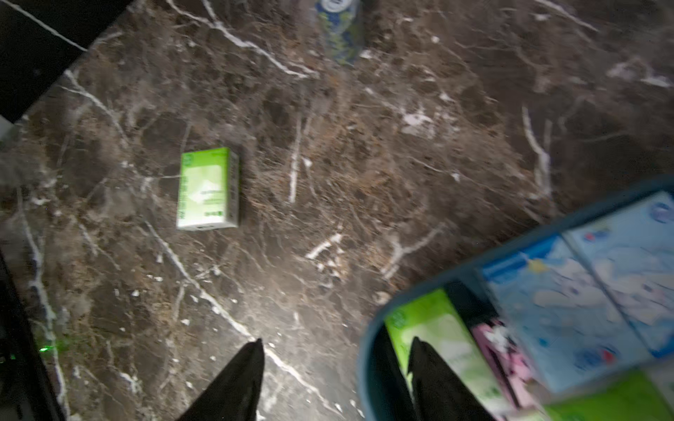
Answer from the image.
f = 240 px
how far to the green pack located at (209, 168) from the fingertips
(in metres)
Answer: 0.203 m.
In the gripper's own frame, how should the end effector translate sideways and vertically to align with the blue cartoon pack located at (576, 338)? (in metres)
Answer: 0.136 m to the right, 0.029 m down.
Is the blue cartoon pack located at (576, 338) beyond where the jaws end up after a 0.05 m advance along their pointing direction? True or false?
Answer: False.
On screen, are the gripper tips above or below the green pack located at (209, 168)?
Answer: Below.
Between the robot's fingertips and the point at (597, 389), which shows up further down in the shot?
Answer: The point at (597, 389).
